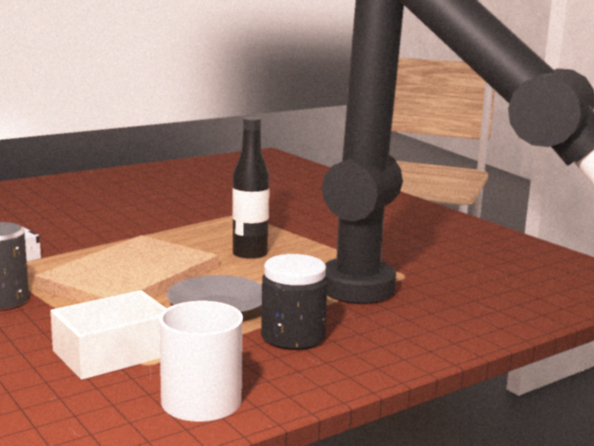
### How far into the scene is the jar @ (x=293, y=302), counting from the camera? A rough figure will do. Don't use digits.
One hundred seven centimetres

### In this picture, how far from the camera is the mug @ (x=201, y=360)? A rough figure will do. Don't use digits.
Ninety centimetres

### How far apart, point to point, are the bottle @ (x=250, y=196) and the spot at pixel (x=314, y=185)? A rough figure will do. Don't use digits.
Fifty-two centimetres

